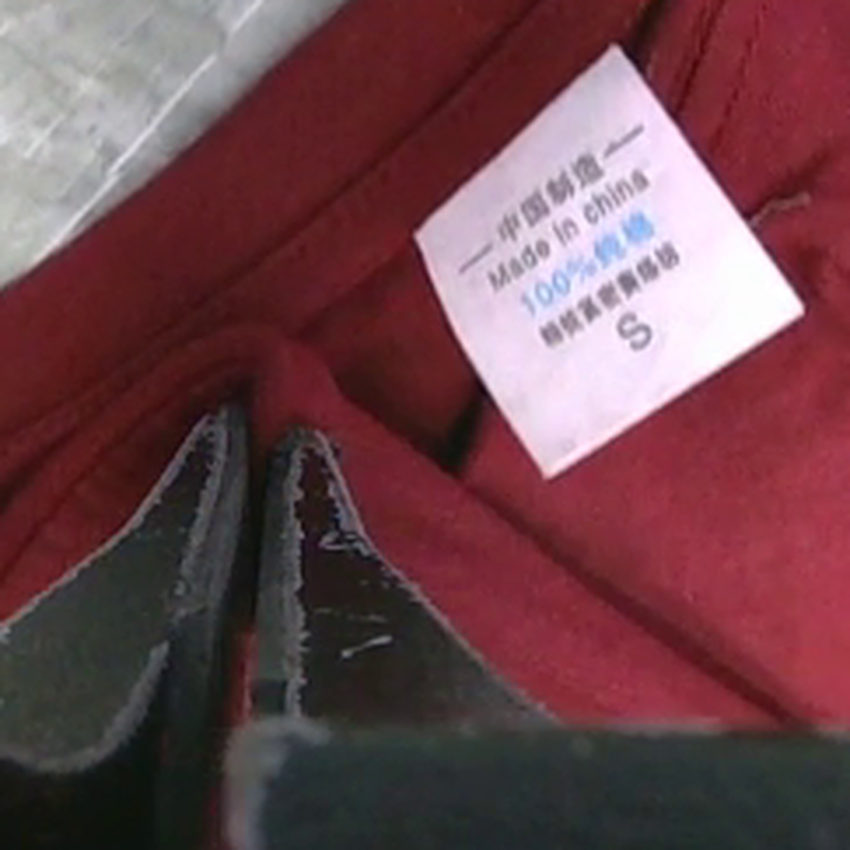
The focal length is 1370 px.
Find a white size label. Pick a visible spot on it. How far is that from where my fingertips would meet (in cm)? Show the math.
Where the fingertips would meet: at (269, 455), depth ≈ 14.9 cm
White size label: at (603, 260), depth ≈ 14.0 cm
Forward = object depth − fingertip depth = 14.0 − 14.9 = -0.9 cm
Right of the fingertips ≈ 3.4 cm
Down from the fingertips ≈ -2.1 cm
Distance = √(forward² + right² + down²) = √((-0.9)² + 3.4² + (-2.1)²) = 4.1 cm
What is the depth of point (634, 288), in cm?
13.8
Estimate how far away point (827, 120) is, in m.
0.16
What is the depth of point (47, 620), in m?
0.09
